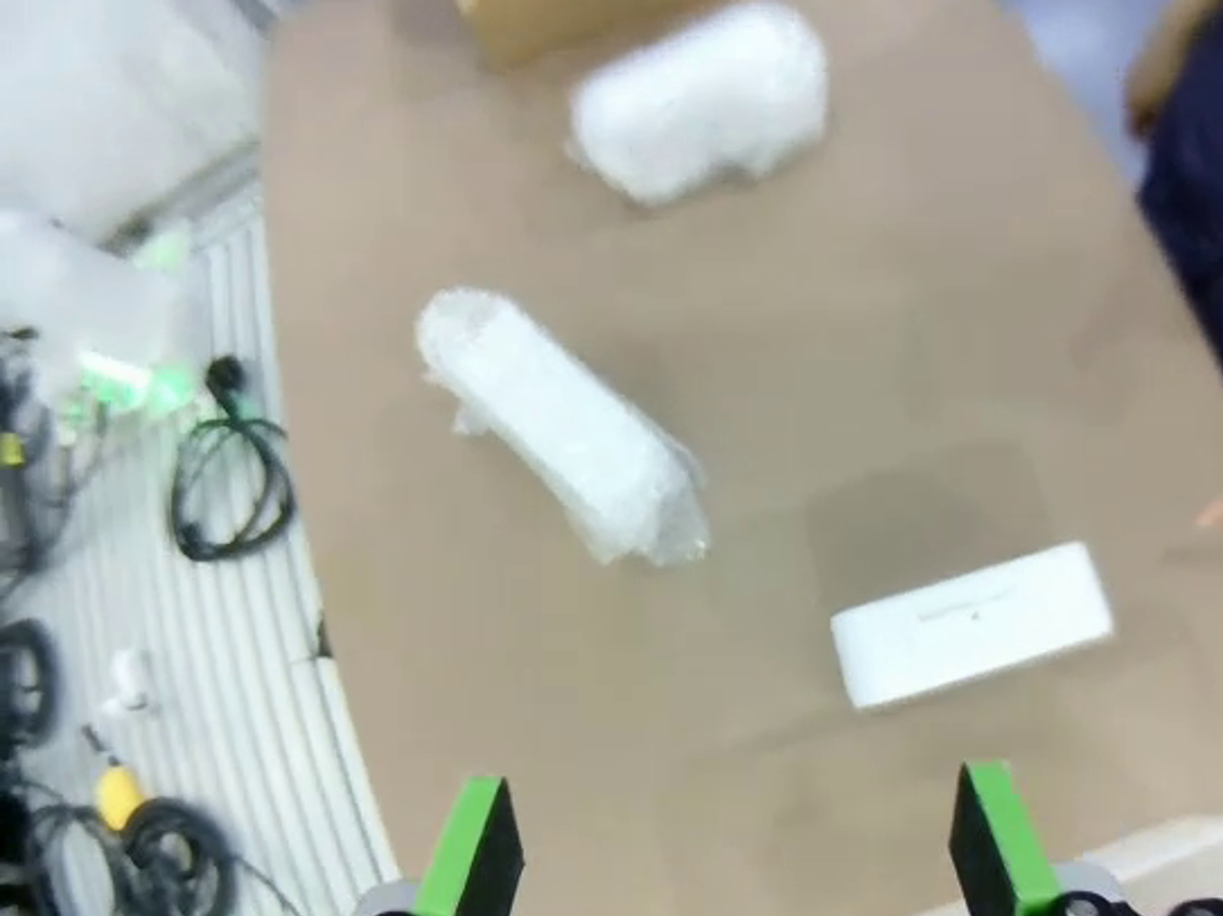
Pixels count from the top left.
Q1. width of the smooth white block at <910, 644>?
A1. About 5 cm

